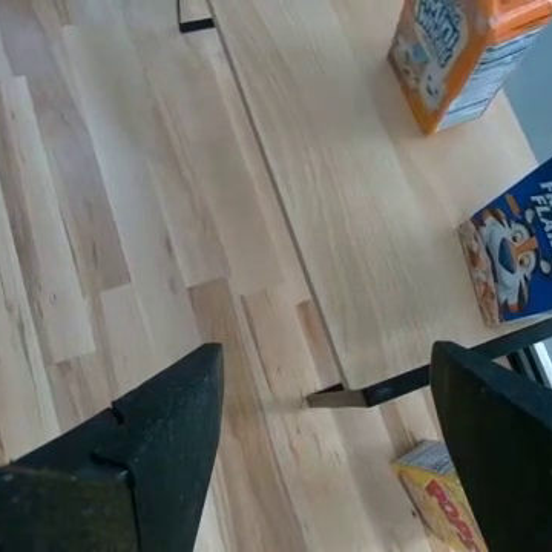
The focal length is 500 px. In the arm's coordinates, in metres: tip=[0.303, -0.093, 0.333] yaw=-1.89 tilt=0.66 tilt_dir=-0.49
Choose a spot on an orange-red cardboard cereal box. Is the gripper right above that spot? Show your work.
Orange-red cardboard cereal box: pixel (463, 39)
Going straight down, the gripper lands at: (245, 408)
Offset right in the image ≈ 0.106 m
Offset up in the image ≈ 0.199 m
Image right, in the arm's axes = (cos(yaw), sin(yaw)) = (cos(-1.89), sin(-1.89)) = (-0.314, -0.949)
Image up, in the arm's axes = (-sin(yaw), cos(yaw)) = (0.949, -0.314)
Move = offset right * image right + offset up * image up = 0.106 * (-0.314, -0.949) + 0.199 * (0.949, -0.314) = (0.156, -0.163) m
Goal = tip + move = (0.303, -0.093) + (0.156, -0.163) = (0.459, -0.256) m
Length of the move = sqrt(0.156^2 + (-0.163)^2) = 0.226 m
Lined up (within 0.02 m)? 0.226 >= 0.02, so no
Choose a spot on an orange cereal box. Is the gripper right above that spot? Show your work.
Orange cereal box: pixel (425, 468)
Going straight down, the gripper lands at: (245, 408)
Offset right in the image ≈ 0.136 m
Offset up in the image ≈ -0.046 m
Image right, in the arm's axes = (cos(yaw), sin(yaw)) = (cos(-1.89), sin(-1.89)) = (-0.314, -0.949)
Image up, in the arm's axes = (-sin(yaw), cos(yaw)) = (0.949, -0.314)
Move = offset right * image right + offset up * image up = 0.136 * (-0.314, -0.949) + (-0.046) * (0.949, -0.314) = (-0.086, -0.115) m
Goal = tip + move = (0.303, -0.093) + (-0.086, -0.115) = (0.217, -0.208) m
Length of the move = sqrt((-0.086)^2 + (-0.115)^2) = 0.144 m
Lined up (within 0.02 m)? 0.144 >= 0.02, so no
